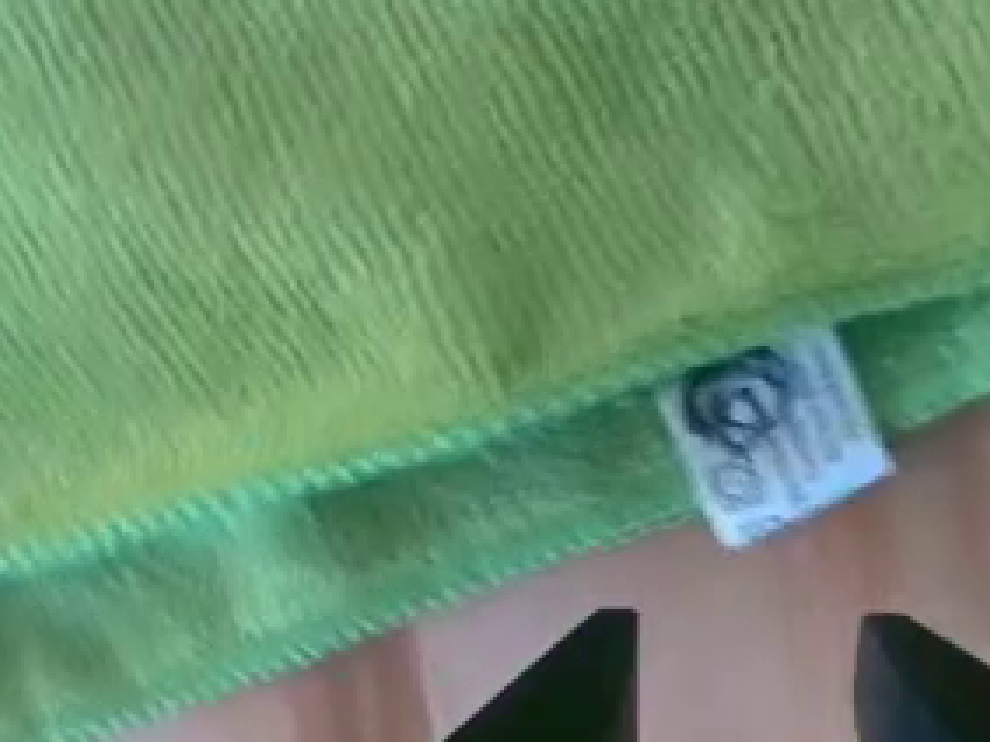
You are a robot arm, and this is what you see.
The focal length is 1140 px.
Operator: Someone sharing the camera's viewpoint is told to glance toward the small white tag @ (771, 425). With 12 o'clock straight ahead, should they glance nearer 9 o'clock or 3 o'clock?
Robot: 3 o'clock
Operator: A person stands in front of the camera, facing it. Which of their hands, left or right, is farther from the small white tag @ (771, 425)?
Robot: right
